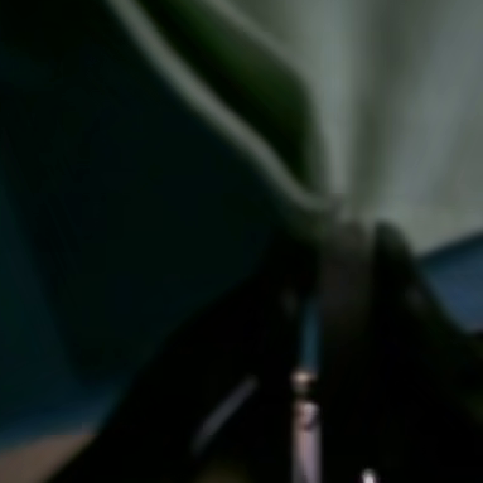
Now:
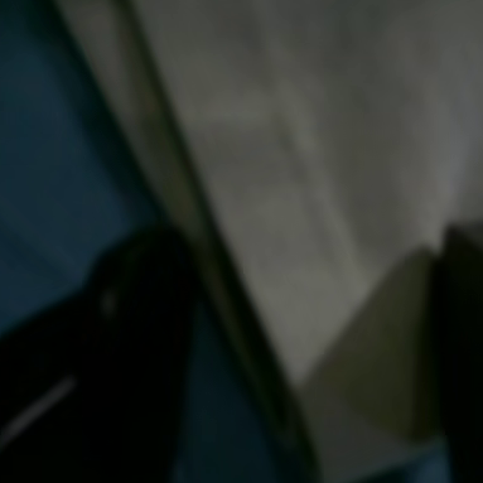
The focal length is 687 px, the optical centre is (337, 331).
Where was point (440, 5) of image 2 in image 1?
out of view
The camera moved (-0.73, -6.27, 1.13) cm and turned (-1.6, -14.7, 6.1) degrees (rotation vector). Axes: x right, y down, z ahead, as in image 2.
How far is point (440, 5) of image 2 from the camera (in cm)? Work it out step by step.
Same point in image 1: out of view, so can't triangulate
Estimated depth ≈ 11.1 cm
